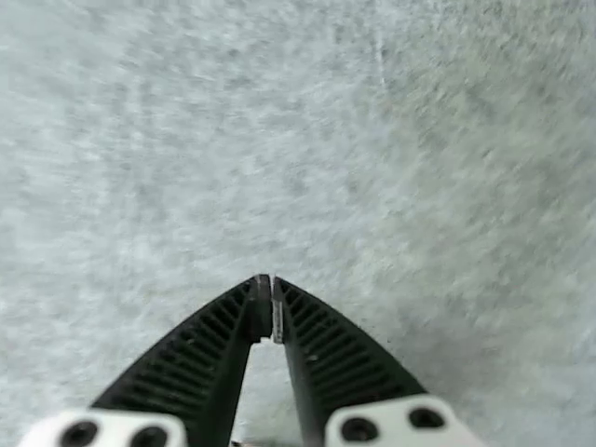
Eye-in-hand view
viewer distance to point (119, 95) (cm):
21.4
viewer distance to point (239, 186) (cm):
22.9
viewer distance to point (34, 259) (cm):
24.1
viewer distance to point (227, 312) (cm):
11.1
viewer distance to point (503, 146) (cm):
22.2
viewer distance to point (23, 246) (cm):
23.9
